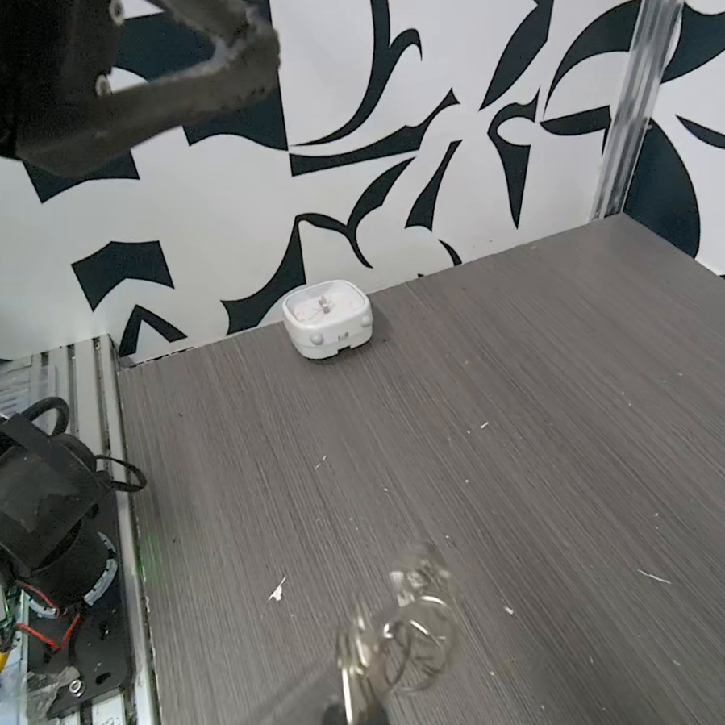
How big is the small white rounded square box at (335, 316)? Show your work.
True span ~ 9.5 cm
Opposite edges: (286, 330), (371, 306)
Span in the image = sqrt((371 - 286)**2 + (330 - 306)**2) = 88 px
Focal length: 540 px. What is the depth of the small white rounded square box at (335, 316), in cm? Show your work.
Depth = focal length * true span / span in the image = 540 * 9.5 / 88 = 58.3 cm
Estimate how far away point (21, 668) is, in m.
0.39
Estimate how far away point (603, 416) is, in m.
0.53
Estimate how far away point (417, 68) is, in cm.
60.4
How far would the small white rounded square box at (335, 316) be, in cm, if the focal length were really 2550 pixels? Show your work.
Depth = focal length * true span / span in the image = 2550 * 9.5 / 88 = 275.3 cm
